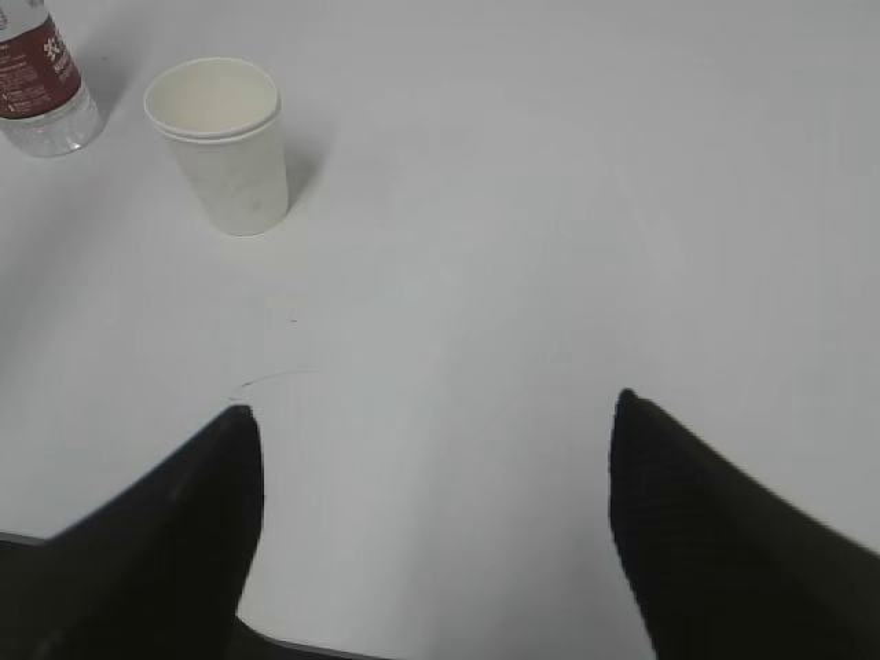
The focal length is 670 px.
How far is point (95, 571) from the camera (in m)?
0.071
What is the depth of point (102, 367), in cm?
37.9
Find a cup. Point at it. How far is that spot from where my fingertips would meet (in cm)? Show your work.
Where the fingertips would meet: pixel (436, 446), depth ≈ 12.1 cm
Cup: pixel (223, 145), depth ≈ 36.4 cm
Forward = object depth − fingertip depth = 36.4 − 12.1 = 24.3 cm
Right of the fingertips ≈ -11.7 cm
Down from the fingertips ≈ -11.1 cm
Distance = √(forward² + right² + down²) = √(24.3² + (-11.7)² + (-11.1)²) = 29.2 cm
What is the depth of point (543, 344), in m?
0.390
